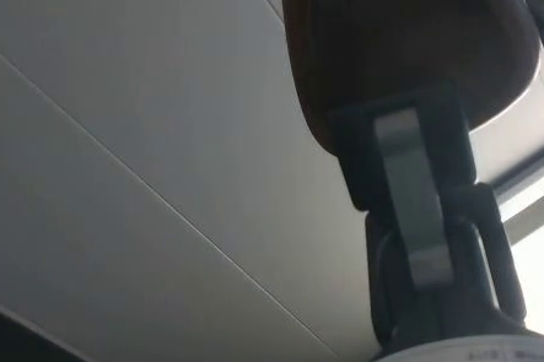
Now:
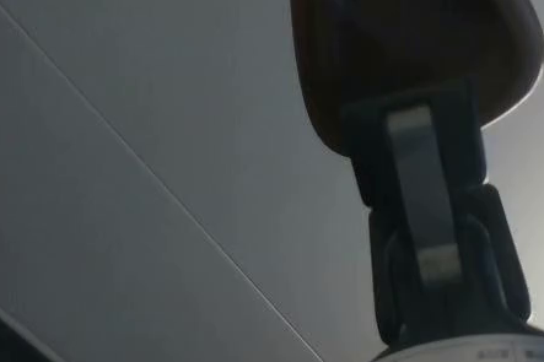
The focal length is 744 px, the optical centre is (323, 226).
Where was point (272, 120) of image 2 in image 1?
[149, 11]
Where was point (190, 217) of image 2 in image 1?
[73, 118]
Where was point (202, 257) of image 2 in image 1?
[89, 158]
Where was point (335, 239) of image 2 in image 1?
[226, 131]
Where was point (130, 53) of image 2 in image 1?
out of view
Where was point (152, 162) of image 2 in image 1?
[24, 62]
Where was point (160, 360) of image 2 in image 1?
[57, 265]
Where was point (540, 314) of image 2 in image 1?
hidden
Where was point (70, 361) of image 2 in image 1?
out of view
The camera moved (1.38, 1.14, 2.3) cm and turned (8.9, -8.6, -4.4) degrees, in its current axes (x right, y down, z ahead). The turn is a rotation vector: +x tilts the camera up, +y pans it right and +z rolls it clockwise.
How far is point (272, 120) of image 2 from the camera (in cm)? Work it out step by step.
Match in image 1: (149, 11)
Lens distortion: small
With the camera's turn undone = (149, 11) rotated by (-8.9, 8.6, 4.4) degrees = (279, 127)
Parallax in x = 279 - 272 = 7 px, too small to triangulate
Estimated depth ≈ 129.0 cm
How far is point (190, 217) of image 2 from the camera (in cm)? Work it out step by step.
Match in image 1: (73, 118)
Lens distortion: small
With the camera's turn undone = (73, 118) rotated by (-8.9, 8.6, 4.4) degrees = (199, 222)
Parallax in x = 199 - 190 = 9 px, too small to triangulate
Estimated depth ≈ 137.3 cm
